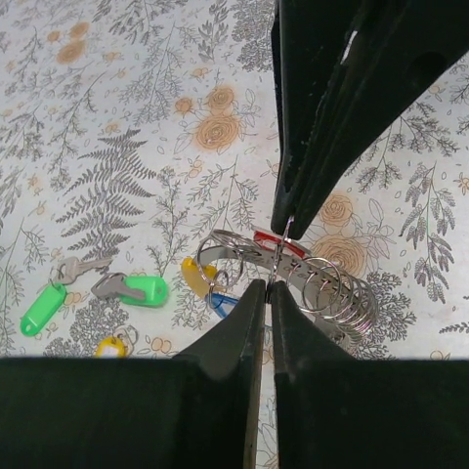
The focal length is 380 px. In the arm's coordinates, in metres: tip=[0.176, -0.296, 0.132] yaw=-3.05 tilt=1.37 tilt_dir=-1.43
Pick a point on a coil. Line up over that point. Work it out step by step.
Coil: pixel (305, 274)
Where the gripper would land: (311, 349)
Offset right in the picture ≈ 0.015 m
Offset up in the picture ≈ 0.006 m
Picture right, in the arm's axes = (cos(yaw), sin(yaw)) = (cos(-3.05), sin(-3.05)) = (-0.996, -0.091)
Picture up, in the arm's axes = (-sin(yaw), cos(yaw)) = (0.091, -0.996)
Move = offset right * picture right + offset up * picture up = 0.015 * (-0.996, -0.091) + 0.006 * (0.091, -0.996) = (-0.014, -0.007) m
Target = tip + move = (0.176, -0.296) + (-0.014, -0.007) = (0.162, -0.303) m
Length of the move = sqrt((-0.014)^2 + (-0.007)^2) = 0.016 m
Lined up to begin with (within 0.02 m)? 0.016 < 0.02, so yes
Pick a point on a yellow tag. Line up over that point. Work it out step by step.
Yellow tag: pixel (111, 347)
Where the gripper would land: (311, 349)
Offset right in the picture ≈ -0.147 m
Offset up in the picture ≈ 0.007 m
Picture right, in the arm's axes = (cos(yaw), sin(yaw)) = (cos(-3.05), sin(-3.05)) = (-0.996, -0.091)
Picture up, in the arm's axes = (-sin(yaw), cos(yaw)) = (0.091, -0.996)
Move = offset right * picture right + offset up * picture up = -0.147 * (-0.996, -0.091) + 0.007 * (0.091, -0.996) = (0.147, 0.006) m
Target = tip + move = (0.176, -0.296) + (0.147, 0.006) = (0.323, -0.290) m
Length of the move = sqrt(0.147^2 + 0.006^2) = 0.147 m
Lined up to begin with (within 0.02 m)? 0.147 >= 0.02, so no
